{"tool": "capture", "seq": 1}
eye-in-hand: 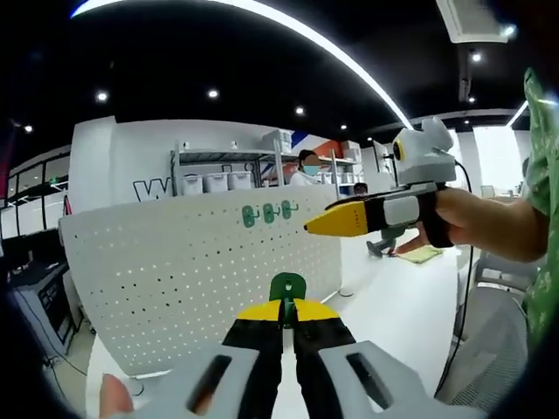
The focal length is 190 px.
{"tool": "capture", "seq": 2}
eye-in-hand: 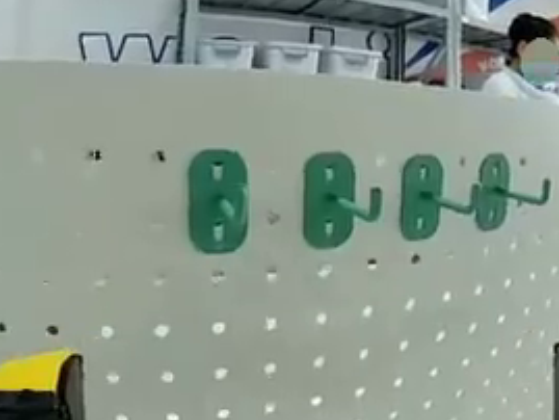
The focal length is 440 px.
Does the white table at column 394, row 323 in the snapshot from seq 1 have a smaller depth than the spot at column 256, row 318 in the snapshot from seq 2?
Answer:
no
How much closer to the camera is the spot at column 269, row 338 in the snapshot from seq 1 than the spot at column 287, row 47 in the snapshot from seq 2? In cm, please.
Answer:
197.3 centimeters
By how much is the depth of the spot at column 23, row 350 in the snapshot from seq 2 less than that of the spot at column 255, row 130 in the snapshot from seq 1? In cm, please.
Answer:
304.7 centimeters
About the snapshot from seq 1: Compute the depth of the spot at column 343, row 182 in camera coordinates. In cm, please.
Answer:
401.6 centimeters
